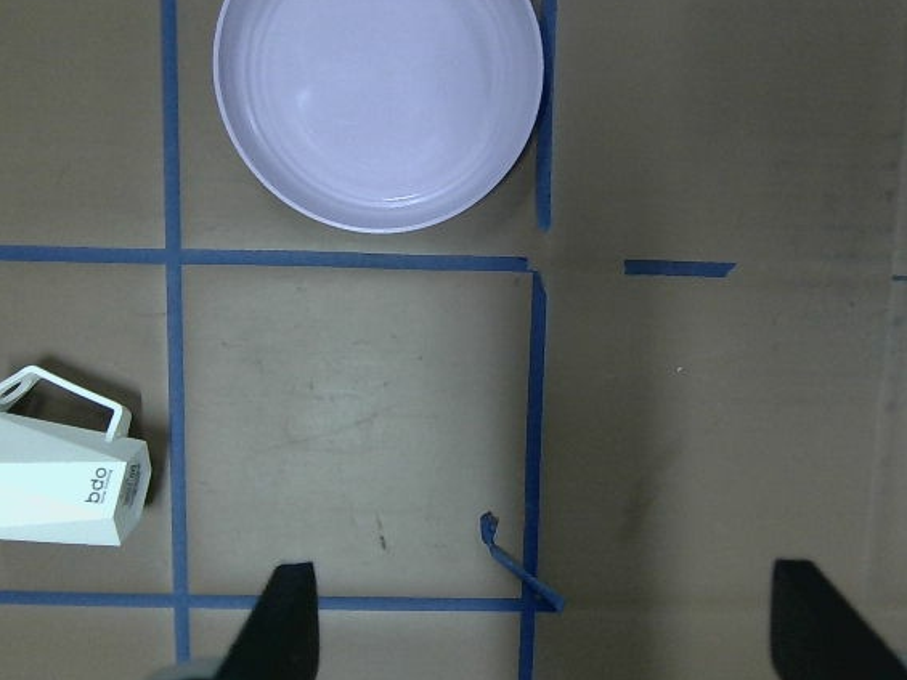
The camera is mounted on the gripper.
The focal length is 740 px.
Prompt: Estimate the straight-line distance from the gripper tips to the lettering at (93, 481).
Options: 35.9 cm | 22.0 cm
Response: 35.9 cm

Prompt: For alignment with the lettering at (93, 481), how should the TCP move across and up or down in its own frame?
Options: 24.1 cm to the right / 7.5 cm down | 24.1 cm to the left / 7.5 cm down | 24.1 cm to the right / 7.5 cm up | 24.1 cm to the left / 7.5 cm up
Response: 24.1 cm to the left / 7.5 cm down

